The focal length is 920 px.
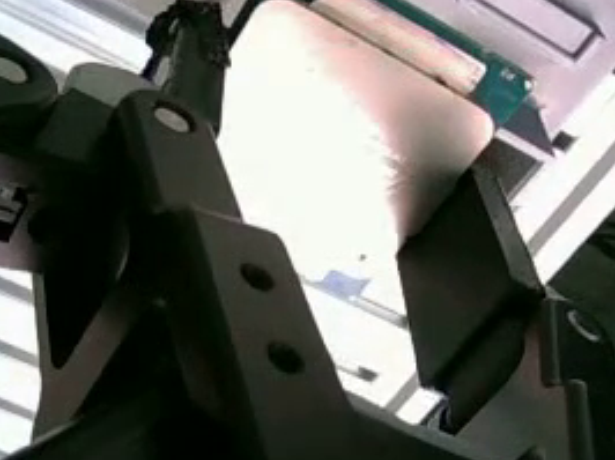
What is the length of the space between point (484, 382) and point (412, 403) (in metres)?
0.364

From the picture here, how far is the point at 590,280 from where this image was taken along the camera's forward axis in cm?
146.8

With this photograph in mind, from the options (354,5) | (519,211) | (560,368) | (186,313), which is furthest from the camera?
(519,211)

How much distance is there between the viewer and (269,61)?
140 mm

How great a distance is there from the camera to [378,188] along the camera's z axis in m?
0.154

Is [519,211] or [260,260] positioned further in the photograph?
[519,211]

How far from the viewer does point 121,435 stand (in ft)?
0.249

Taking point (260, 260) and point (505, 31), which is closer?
point (260, 260)

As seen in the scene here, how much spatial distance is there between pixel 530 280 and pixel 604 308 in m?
1.445

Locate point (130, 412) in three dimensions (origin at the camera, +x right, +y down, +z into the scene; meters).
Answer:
(-0.015, 0.016, 0.078)

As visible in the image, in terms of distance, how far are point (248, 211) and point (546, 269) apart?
30.4 centimetres

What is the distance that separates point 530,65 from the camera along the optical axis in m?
0.368

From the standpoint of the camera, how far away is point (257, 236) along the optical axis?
0.095 metres

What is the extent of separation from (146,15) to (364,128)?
24.1 centimetres

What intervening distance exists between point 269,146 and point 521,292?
4.6cm

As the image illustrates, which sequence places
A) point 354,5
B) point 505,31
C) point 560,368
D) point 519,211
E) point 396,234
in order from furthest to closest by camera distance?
1. point 519,211
2. point 505,31
3. point 396,234
4. point 354,5
5. point 560,368

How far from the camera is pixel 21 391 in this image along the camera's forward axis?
489 millimetres

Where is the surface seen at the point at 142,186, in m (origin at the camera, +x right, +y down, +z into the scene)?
(-0.018, -0.005, 0.098)

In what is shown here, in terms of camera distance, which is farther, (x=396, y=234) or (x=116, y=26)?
(x=116, y=26)

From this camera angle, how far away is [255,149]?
0.489 ft

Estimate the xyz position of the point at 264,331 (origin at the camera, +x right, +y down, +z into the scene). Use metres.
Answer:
(-0.004, 0.009, 0.083)

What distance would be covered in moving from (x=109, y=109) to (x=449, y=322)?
0.061m

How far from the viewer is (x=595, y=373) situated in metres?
0.114
